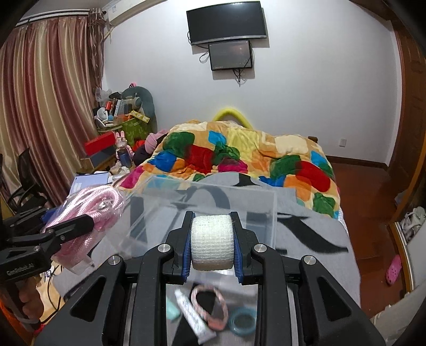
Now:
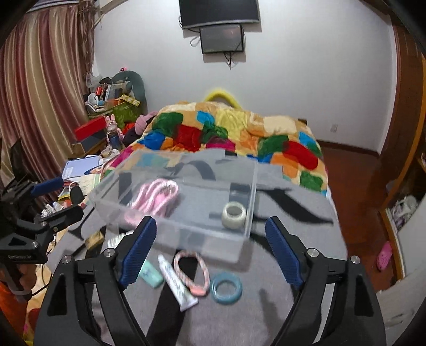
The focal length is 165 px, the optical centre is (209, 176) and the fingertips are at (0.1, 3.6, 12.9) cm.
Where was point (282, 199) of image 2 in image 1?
[297, 228]
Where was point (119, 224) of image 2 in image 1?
[132, 253]
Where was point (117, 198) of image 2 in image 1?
[129, 225]
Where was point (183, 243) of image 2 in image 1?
[201, 277]
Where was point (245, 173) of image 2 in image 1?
[261, 201]
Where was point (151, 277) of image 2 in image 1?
[169, 310]
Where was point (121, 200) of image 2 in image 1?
[134, 229]
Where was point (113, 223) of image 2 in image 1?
[126, 251]
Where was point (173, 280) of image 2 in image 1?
[191, 315]
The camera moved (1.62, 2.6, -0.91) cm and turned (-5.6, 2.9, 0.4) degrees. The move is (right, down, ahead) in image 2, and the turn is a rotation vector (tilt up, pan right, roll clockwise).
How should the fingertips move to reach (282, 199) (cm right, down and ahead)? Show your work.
Match in image 1: (297, 228)
Lens distortion: too large to triangulate
Estimated depth: about 29.5 cm
Right of the camera: about 14.1 cm
Down from the camera: about 4.4 cm
From the fingertips = (right, down, depth) - fingertips = (14.1, 4.4, 29.5) - (0.1, 3.6, 12.9) = (14.0, 0.8, 16.6) cm
Is that point where the fingertips would close? no
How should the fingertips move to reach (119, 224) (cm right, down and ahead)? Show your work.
Match in image 1: (132, 253)
Lens distortion: too large to triangulate
Estimated depth: about 25.0 cm
Right of the camera: about -15.8 cm
Down from the camera: about 8.3 cm
From the fingertips = (right, down, depth) - fingertips = (-15.8, 8.3, 25.0) - (0.1, 3.6, 12.9) = (-15.9, 4.7, 12.1) cm
Is that point where the fingertips would close? no
